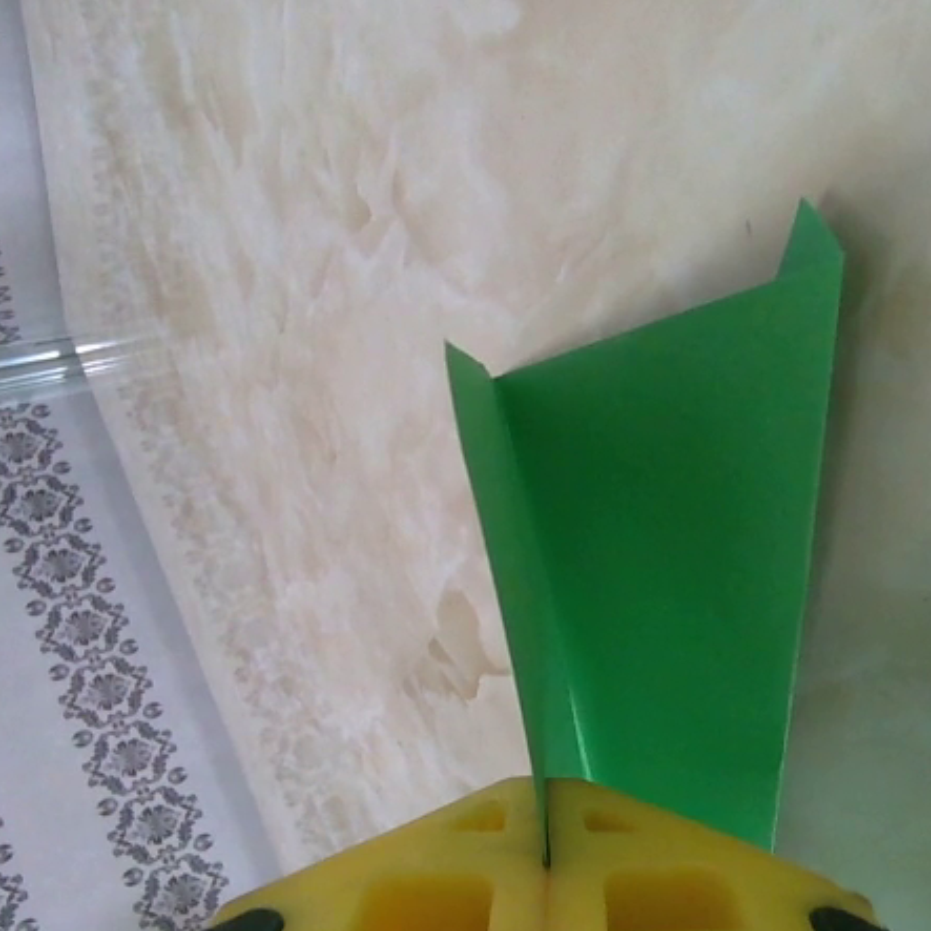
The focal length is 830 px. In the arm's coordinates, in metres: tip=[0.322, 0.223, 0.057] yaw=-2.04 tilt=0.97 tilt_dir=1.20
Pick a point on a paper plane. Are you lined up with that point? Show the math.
Paper plane: at (681, 566)
Going straight down, the gripper lands at: (804, 668)
Offset right in the picture ~ -0.021 m
Offset up in the picture ~ 0.007 m
Picture right, in the arm's axes = (cos(yaw), sin(yaw)) = (cos(-2.04), sin(-2.04)) = (-0.452, -0.892)
Picture up, in the arm's axes = (-sin(yaw), cos(yaw)) = (0.892, -0.452)
Move = offset right * picture right + offset up * picture up = -0.021 * (-0.452, -0.892) + 0.007 * (0.892, -0.452) = (0.016, 0.016) m
New position = tip + move = (0.322, 0.223) + (0.016, 0.016) = (0.338, 0.239) m
Length of the move = sqrt(0.016**2 + 0.016**2) = 0.023 m
Lined up (within 0.02 m)? 0.023 >= 0.02, so no
